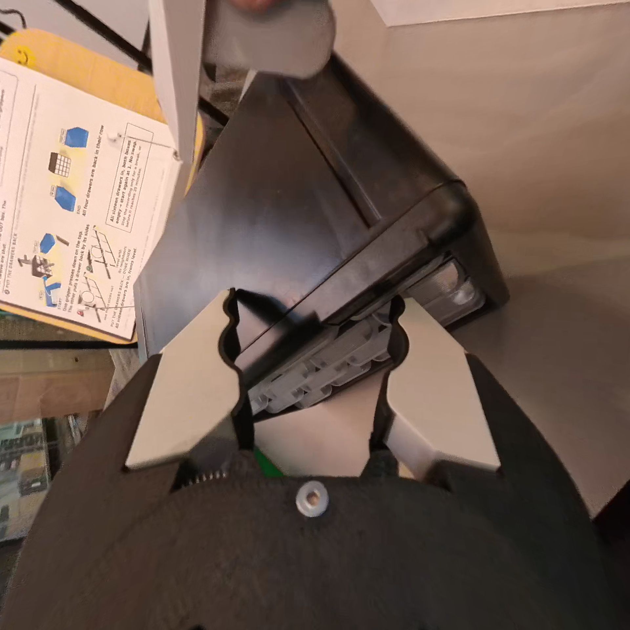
> Estimate, in the real 3D scene, the distance from the point at (x=467, y=157) to the point at (x=409, y=611). (Unit: cm)
35.1 cm.
> Check which of the point at (x=73, y=70) and the point at (x=424, y=463) is farther from the camera.
The point at (x=73, y=70).
> Assess if the point at (x=540, y=24) is at a larger distance from the camera than the point at (x=409, y=611). Yes or no?
Yes.
> Compute the depth of the point at (x=467, y=157) in camera coordinates. (Unit: cm)
27.9 cm.
> is the point at (x=187, y=95) more distant from the lens than the point at (x=514, y=174)
Yes or no?
No.
> How far off is the point at (x=73, y=70) from the point at (x=514, y=174)? (Unit: cm)
50.1 cm.
